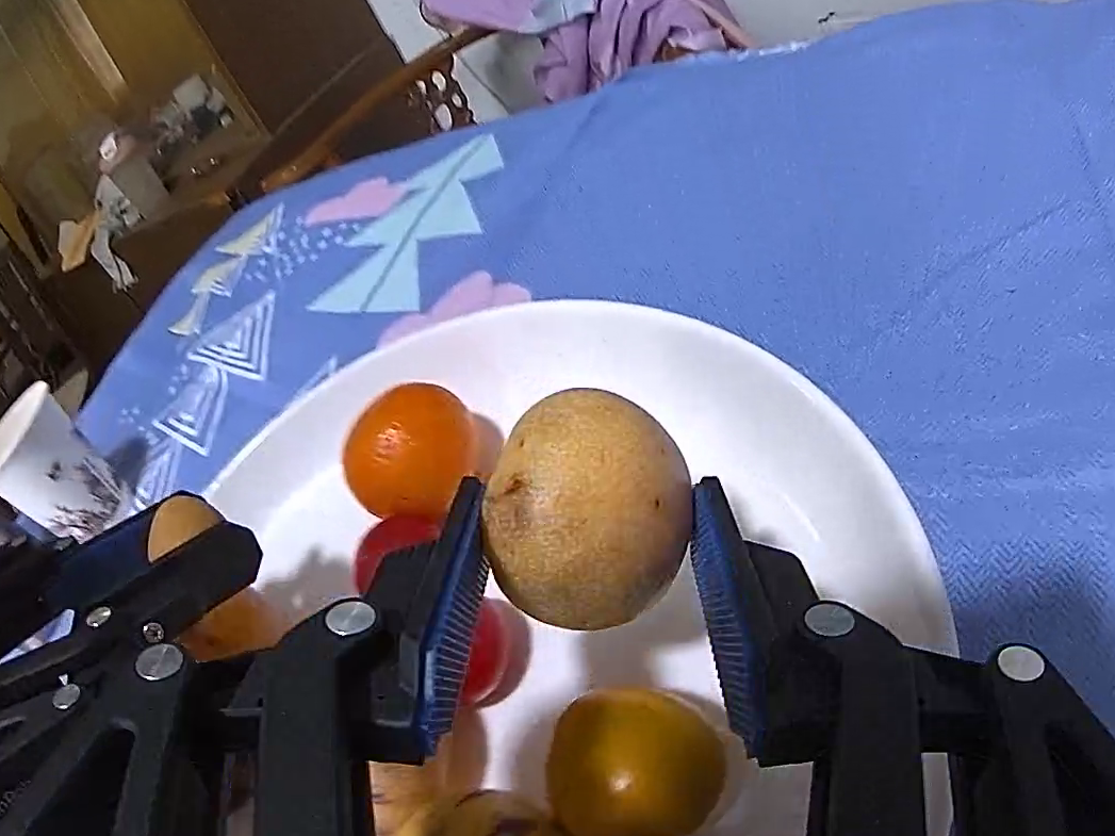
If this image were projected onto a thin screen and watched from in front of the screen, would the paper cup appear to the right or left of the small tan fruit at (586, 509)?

Left.

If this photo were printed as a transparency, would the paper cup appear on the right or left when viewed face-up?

Left.

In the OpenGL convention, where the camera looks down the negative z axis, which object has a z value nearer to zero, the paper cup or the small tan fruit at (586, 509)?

The small tan fruit.

